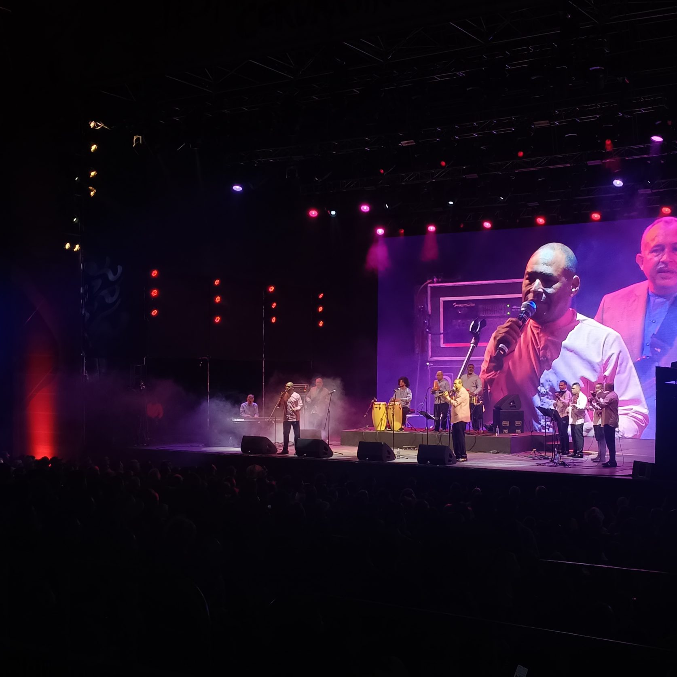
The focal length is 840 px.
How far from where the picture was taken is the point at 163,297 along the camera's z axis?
16.8m

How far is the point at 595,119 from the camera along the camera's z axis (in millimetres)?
13496

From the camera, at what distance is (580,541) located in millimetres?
6194

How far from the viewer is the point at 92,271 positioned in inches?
553

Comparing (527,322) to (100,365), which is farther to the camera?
(527,322)

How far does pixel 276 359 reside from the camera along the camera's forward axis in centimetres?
1957

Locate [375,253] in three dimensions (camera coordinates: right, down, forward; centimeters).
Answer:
(93, -208, 2085)

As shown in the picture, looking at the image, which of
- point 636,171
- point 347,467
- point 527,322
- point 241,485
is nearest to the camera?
point 241,485

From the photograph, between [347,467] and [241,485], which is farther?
[347,467]

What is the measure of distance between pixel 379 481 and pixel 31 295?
649 centimetres

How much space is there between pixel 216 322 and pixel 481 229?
6.39m

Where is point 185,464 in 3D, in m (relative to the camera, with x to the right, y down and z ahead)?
(-2.59, 2.14, 14.30)

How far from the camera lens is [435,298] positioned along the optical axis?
783 inches

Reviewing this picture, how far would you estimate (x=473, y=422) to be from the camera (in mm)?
18094

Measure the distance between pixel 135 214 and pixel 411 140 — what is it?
493 centimetres

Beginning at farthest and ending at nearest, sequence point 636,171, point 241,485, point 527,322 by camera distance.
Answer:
point 527,322 → point 636,171 → point 241,485

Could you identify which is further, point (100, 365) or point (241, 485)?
point (100, 365)

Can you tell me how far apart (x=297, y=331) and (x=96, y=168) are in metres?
7.39

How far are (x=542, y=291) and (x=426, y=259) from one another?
300 cm

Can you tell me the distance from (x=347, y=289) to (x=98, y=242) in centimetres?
794

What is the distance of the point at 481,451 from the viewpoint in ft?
53.9

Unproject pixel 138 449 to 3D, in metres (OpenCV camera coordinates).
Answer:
(-3.49, 1.95, 14.82)

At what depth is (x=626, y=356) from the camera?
57.6 feet
